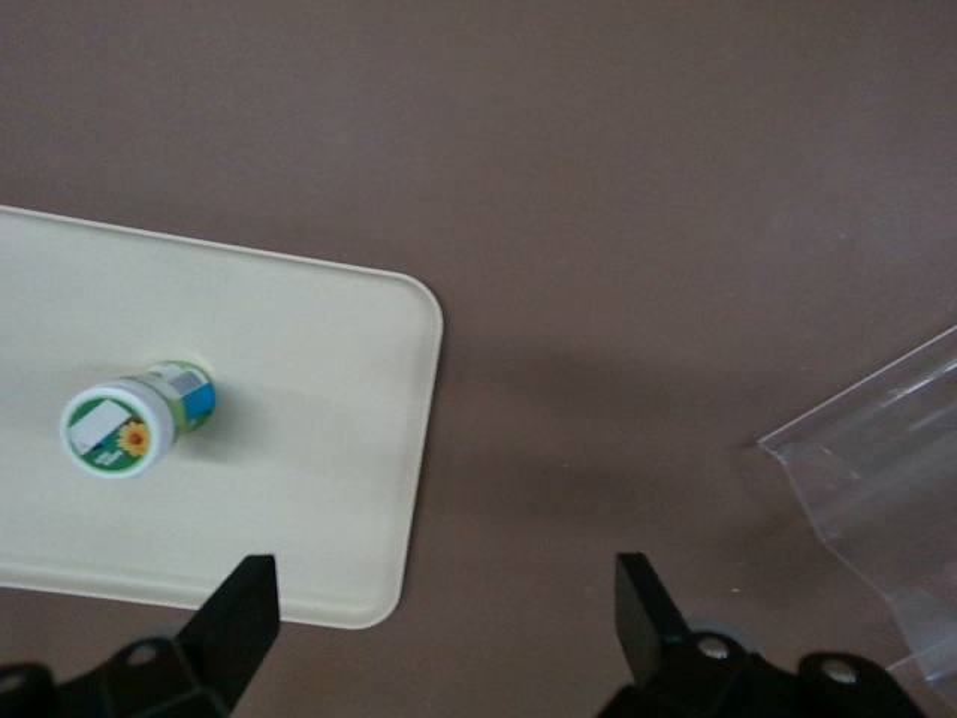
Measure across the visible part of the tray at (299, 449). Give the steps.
Real size ≈ 26.7 cm
Edge pixels: (180, 607), (224, 246)
Size in the image = √((224 − 180)² + (607 − 246)²) = 364 px
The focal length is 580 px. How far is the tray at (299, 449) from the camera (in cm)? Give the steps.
Depth = focal length × real size ÷ size in the image = 580 × 26.7 ÷ 364 = 42.5 cm
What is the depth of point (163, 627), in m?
0.429
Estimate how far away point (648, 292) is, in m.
0.401
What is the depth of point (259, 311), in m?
0.389
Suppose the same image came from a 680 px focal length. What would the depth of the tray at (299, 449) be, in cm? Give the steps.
Depth = focal length × real size ÷ size in the image = 680 × 26.7 ÷ 364 = 49.9 cm
